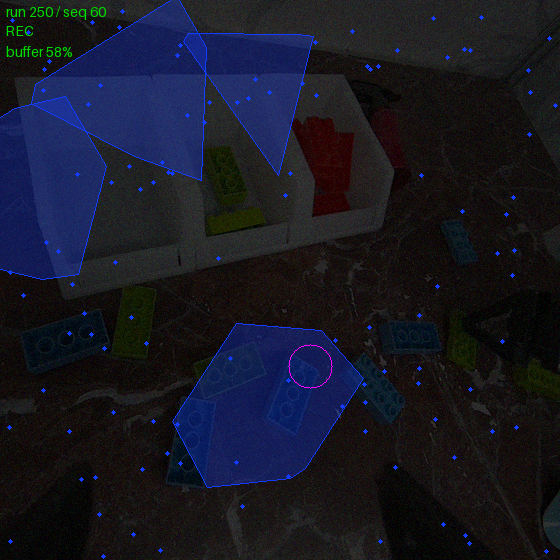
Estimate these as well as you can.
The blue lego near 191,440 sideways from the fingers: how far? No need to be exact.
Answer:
left by 4 cm
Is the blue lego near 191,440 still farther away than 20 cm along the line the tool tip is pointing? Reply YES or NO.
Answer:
NO
